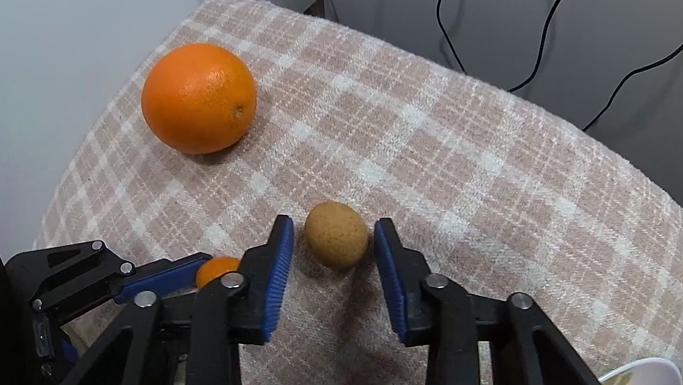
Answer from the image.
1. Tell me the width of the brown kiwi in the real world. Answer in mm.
28 mm
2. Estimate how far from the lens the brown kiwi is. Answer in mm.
110 mm
